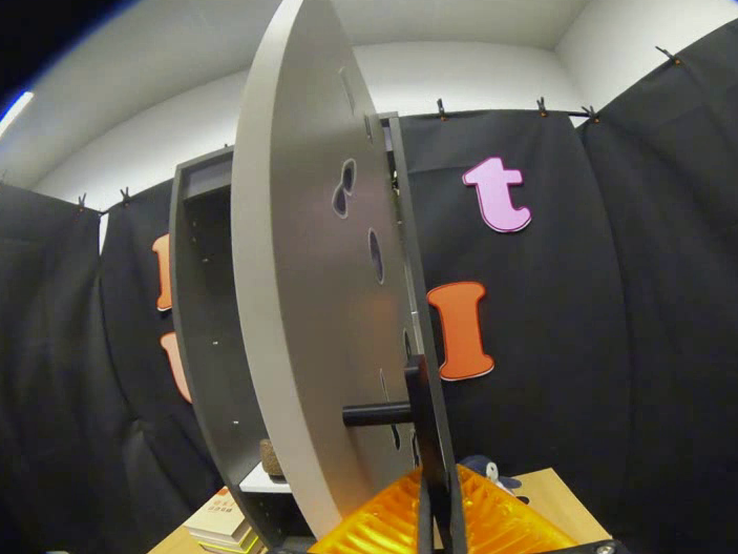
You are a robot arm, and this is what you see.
[request] The tall dark shoe cabinet at pixel (x=204, y=302) is how far from the camera in inches? Tell me briefly.
[reply] Maybe 21.4 in.
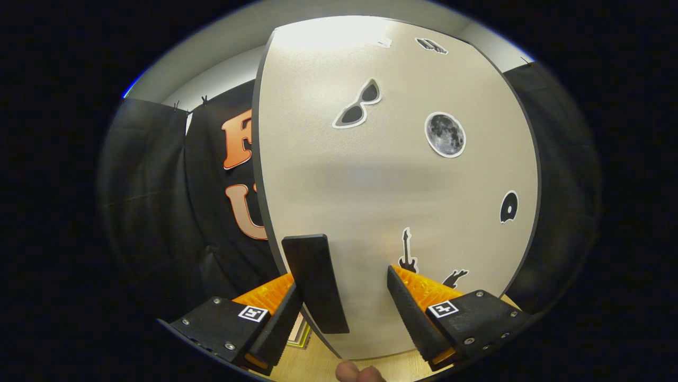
[request] Pixel (x=247, y=124) is how far from the camera in inches? Tell me briefly.
[reply] Maybe 23.2 in.
